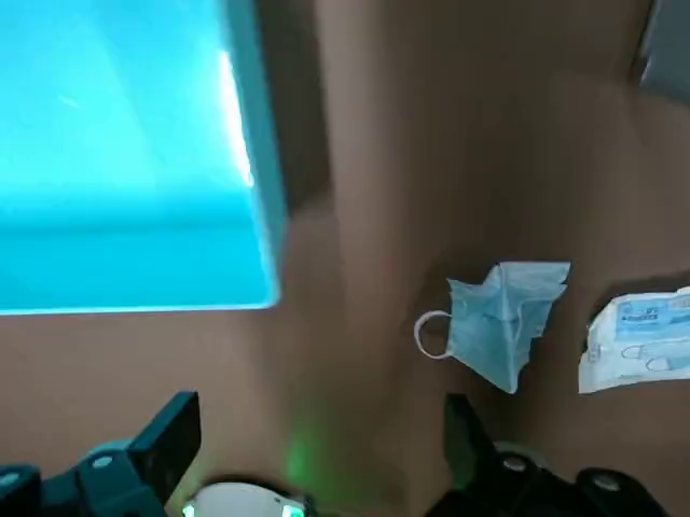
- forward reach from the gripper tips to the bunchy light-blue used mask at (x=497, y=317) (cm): 21.1
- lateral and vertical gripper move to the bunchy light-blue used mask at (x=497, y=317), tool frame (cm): right by 13.7, down by 2.2
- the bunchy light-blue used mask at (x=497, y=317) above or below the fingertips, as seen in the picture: above
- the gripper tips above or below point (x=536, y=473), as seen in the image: above
